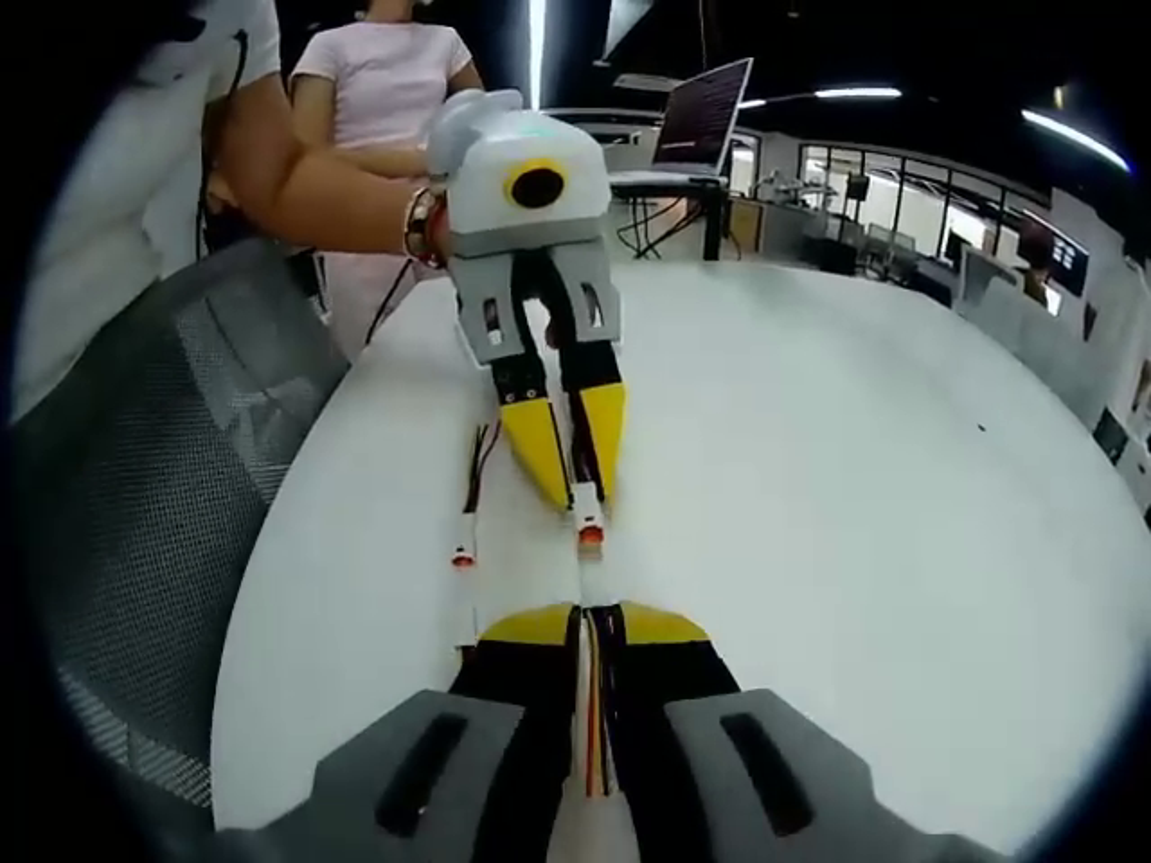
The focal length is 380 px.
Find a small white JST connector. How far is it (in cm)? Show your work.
Location: (585, 502)
Edges: (583, 484), (594, 554)
Size in the image = √((594 - 583)² + (554 - 484)²) = 71 px
True size ≈ 3.2 cm
Depth = focal length · true size / size in the image = 380 · 3.2 / 71 = 17.1 cm
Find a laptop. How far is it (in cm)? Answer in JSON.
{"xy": [693, 144], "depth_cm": 51.9}
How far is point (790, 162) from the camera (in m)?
3.66
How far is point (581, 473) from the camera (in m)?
0.19
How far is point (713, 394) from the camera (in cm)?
25.8
